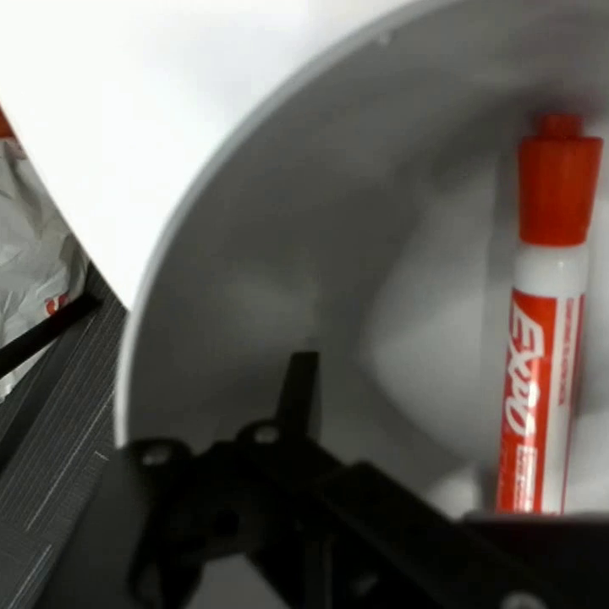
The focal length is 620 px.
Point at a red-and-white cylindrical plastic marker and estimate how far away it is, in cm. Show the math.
Location: (556, 155)
Endpoints: (510, 310), (582, 317)
Span in the image = √((582 - 510)² + (317 - 310)²) = 72 px
True span ≈ 1.7 cm
Distance from the camera = focal length · true span / span in the image = 620 · 1.7 / 72 = 14.6 cm
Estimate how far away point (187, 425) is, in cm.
12.0
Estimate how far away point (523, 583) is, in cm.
7.3
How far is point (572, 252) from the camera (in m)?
0.14
